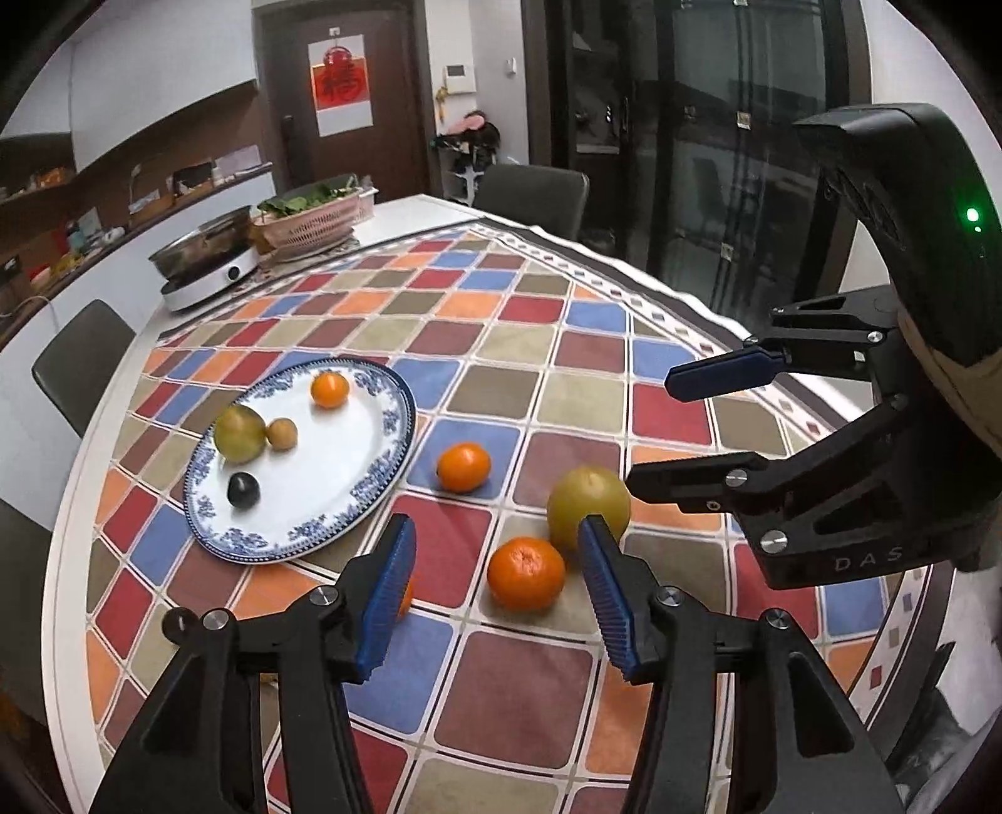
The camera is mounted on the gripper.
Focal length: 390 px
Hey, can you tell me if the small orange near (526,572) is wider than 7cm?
no
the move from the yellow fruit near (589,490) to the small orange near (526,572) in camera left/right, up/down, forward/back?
left 3cm; down 4cm; back 2cm
